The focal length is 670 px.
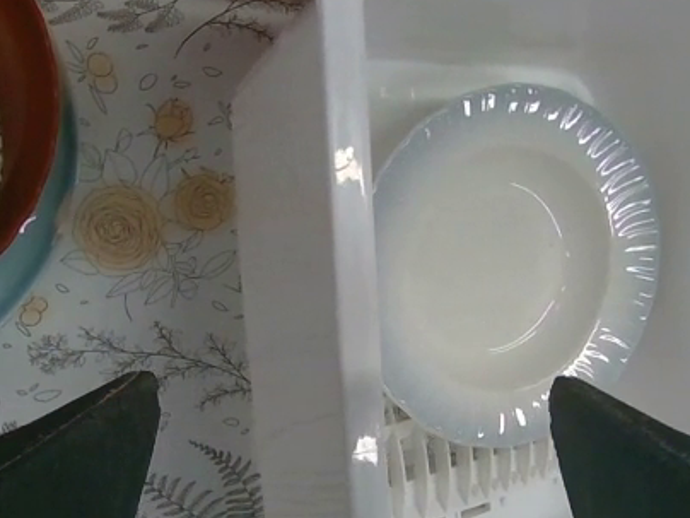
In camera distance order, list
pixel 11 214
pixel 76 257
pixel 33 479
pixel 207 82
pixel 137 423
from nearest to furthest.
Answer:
pixel 33 479
pixel 137 423
pixel 11 214
pixel 76 257
pixel 207 82

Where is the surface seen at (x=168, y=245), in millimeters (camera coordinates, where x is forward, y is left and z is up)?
(318, 83, 6)

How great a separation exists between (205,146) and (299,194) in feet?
0.44

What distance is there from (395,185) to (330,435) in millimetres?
159

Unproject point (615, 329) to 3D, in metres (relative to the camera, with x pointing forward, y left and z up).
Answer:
(0.365, -0.150, -0.039)

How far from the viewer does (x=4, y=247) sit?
0.856 ft

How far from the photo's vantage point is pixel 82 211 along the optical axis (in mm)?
301

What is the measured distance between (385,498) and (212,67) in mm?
226

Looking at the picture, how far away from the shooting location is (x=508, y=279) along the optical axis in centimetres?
36.8

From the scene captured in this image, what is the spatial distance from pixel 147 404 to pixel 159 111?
202 mm

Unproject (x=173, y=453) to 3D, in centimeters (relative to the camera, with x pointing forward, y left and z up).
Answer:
(32.2, 8.4, -9.5)

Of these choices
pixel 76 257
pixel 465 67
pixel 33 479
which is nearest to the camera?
pixel 33 479

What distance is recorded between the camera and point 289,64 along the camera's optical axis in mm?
230

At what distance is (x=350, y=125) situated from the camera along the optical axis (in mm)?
172

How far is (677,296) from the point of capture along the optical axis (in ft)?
1.23

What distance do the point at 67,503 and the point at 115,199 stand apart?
222 mm

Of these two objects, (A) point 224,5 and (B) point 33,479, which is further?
(A) point 224,5

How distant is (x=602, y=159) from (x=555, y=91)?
48mm

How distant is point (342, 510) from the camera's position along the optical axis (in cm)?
18.8

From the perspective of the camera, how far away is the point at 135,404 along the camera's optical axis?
5.33 inches

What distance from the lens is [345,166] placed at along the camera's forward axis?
17.1 centimetres

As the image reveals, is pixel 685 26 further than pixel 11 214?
Yes

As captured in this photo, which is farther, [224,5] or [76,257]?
[224,5]
